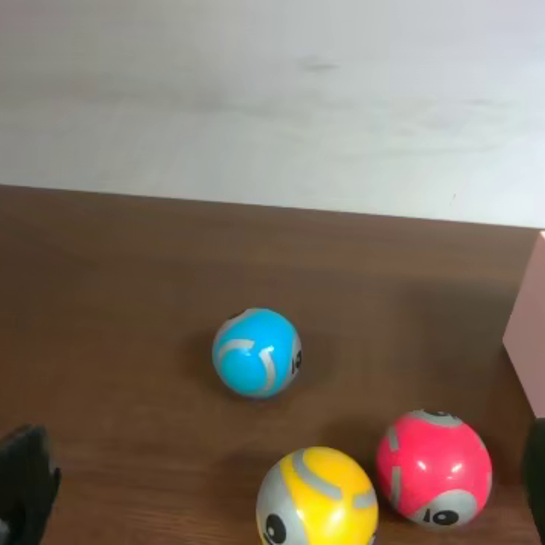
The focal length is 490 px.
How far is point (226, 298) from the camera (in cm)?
45.2
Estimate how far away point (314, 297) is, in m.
0.460
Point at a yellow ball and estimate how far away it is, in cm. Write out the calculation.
Pixel: (317, 494)
Edges: (259, 495), (374, 495)
Size in pixels = 374 − 259 = 115 px
Physical size ≈ 5.5 cm
Depth = focal length × physical size ÷ size in pixels = 490 × 5.5 ÷ 115 = 23.4 cm
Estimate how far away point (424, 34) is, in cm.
53.0
